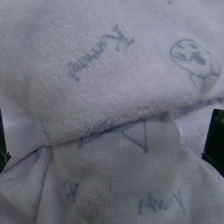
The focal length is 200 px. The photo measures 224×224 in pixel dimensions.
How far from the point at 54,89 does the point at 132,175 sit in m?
0.046

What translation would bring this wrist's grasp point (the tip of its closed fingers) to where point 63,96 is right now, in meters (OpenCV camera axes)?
(-0.014, -0.014, -0.031)

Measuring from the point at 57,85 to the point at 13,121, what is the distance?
32 millimetres

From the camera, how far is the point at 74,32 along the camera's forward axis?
8.4cm

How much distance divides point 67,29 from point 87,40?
1.1 centimetres

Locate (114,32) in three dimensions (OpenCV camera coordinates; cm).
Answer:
(0.1, -3.3, 8.5)

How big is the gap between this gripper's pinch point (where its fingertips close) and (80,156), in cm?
4.3

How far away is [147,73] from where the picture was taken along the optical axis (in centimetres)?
8.3

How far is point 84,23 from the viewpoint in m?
0.085

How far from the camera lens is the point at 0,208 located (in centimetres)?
9.2

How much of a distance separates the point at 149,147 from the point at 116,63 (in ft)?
0.115

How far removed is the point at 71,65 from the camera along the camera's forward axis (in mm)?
83

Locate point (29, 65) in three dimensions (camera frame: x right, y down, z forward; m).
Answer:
(-0.039, -0.022, 0.092)

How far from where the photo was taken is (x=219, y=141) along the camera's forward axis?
87 millimetres

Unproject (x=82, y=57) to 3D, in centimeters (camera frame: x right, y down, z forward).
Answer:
(-1.2, -2.3, 8.3)

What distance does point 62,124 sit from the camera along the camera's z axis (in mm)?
72

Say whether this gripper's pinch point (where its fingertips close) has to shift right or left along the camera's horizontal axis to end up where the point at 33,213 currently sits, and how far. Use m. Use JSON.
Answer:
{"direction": "left", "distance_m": 0.029}

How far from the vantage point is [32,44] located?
0.300 ft

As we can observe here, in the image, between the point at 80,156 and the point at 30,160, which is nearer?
the point at 80,156

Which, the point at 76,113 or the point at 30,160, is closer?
the point at 76,113

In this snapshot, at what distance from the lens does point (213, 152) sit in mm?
90
